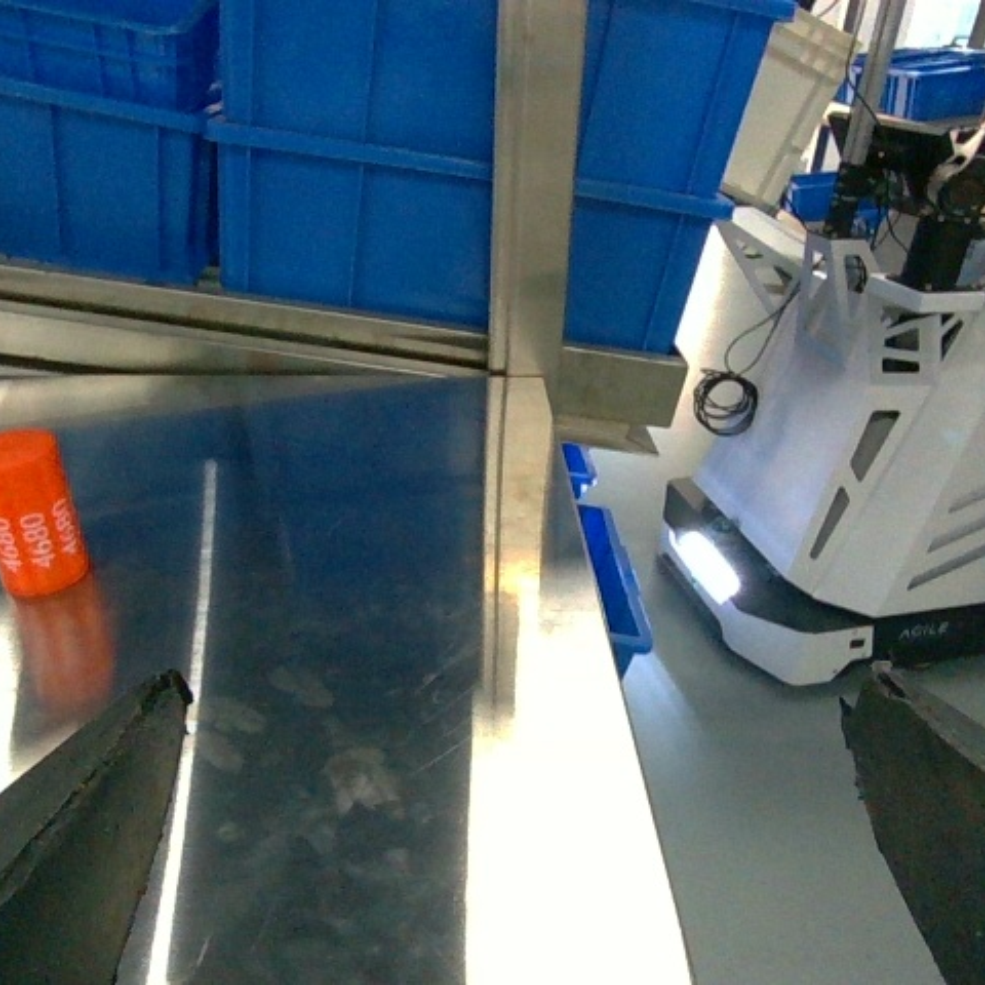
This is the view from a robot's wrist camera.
measured fingertip distance to the capacitor at (25, 509): 40.0 cm
